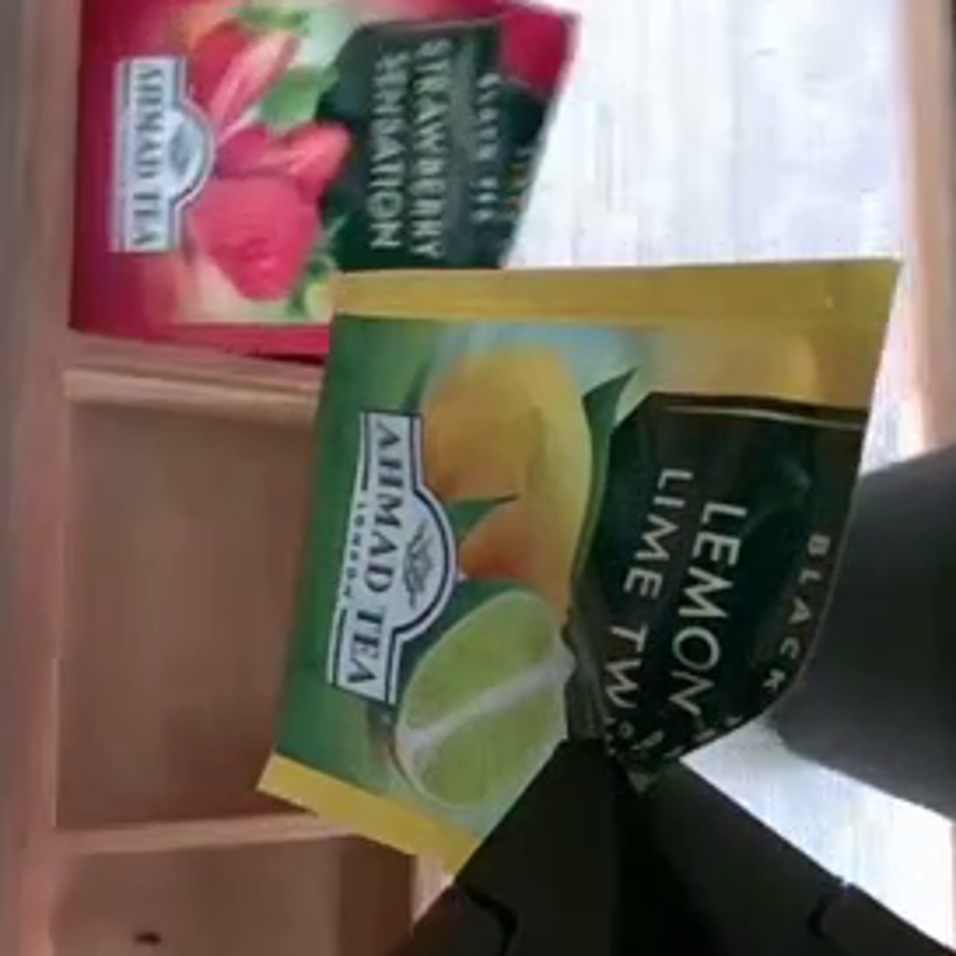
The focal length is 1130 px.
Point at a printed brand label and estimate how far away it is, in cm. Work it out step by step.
Location: (159, 120)
Endpoints: (157, 249), (168, 57)
Apparent size = √((168 - 157)² + (249 - 57)²) = 192 px
Physical size ≈ 3.0 cm
Depth = focal length · physical size / apparent size = 1130 · 3.0 / 192 = 17.7 cm
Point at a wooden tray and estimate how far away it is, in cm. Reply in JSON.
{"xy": [173, 905], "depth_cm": 21.6}
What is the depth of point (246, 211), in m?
0.178
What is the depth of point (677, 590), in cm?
10.4
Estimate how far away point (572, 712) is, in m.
0.110
